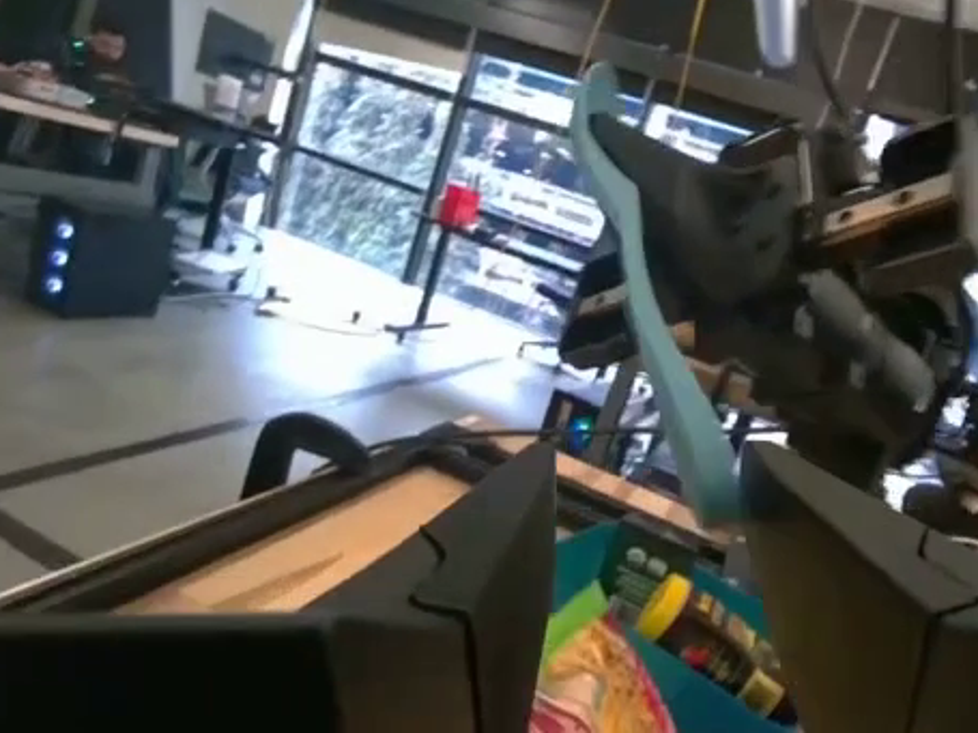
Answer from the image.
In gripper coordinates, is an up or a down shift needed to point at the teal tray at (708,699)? Down.
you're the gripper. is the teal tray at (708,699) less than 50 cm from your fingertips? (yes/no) Yes.
